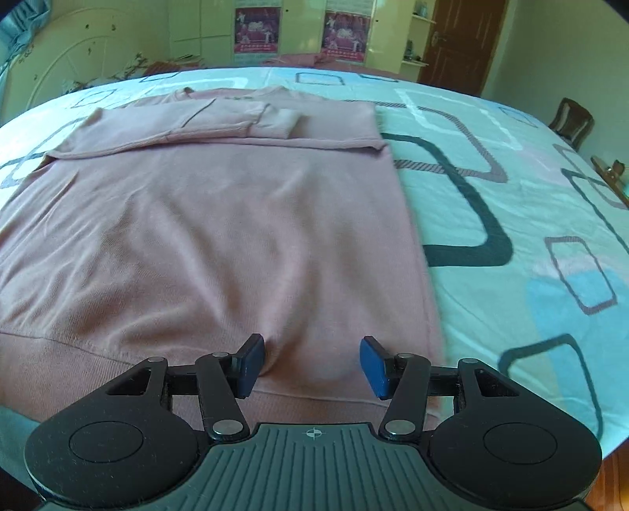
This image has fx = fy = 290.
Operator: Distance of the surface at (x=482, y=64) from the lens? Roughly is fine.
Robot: Maybe 228 cm.
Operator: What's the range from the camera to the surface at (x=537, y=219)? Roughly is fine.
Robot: The camera is 28 cm from the surface at (x=537, y=219).
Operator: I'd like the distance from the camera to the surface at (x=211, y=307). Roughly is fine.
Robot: Looks like 16 cm.
